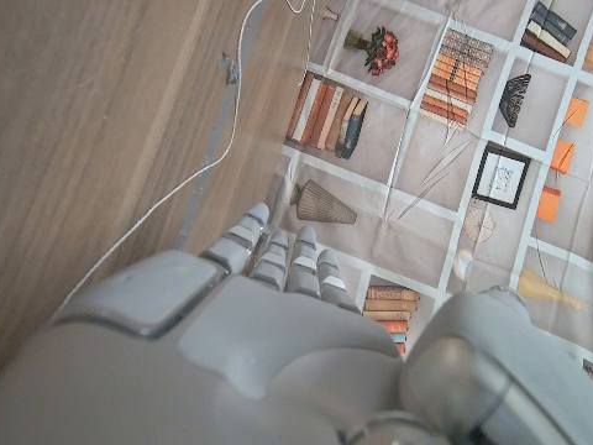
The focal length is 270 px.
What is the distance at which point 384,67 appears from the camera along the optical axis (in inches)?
22.06

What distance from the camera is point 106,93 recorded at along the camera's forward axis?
153 mm

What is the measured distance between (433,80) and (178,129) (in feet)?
1.772

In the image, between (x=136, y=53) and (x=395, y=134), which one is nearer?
(x=136, y=53)

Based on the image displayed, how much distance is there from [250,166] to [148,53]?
0.227 meters

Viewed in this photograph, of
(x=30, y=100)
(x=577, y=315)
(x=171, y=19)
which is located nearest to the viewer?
(x=30, y=100)

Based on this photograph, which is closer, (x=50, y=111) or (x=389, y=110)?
(x=50, y=111)

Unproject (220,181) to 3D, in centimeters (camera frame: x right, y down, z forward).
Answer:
(-8.1, -4.1, 31.5)

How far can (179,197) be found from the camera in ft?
0.800

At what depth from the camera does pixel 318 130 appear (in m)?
0.559

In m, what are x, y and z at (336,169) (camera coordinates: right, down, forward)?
(0.084, -0.097, 0.551)

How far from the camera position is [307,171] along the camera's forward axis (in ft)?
1.817

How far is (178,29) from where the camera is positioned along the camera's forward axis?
7.43 inches

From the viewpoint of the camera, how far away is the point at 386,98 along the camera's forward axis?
55.5 cm

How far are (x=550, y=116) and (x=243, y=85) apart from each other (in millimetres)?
629

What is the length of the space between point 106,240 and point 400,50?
0.610 m

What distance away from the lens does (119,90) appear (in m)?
0.159

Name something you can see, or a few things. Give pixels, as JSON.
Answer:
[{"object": "string", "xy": [208, 167]}]
